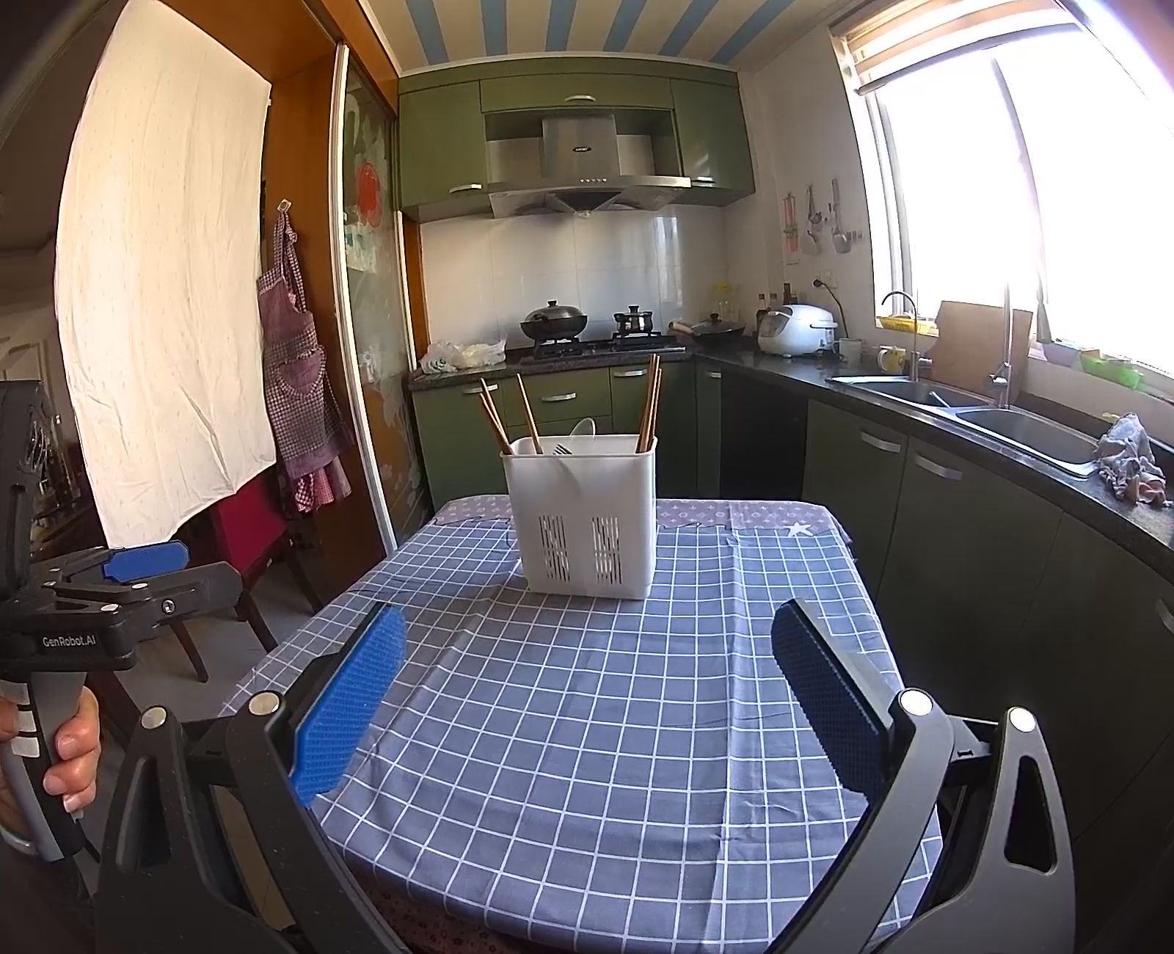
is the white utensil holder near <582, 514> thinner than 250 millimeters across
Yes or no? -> Yes.
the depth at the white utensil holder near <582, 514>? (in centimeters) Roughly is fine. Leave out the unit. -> 42
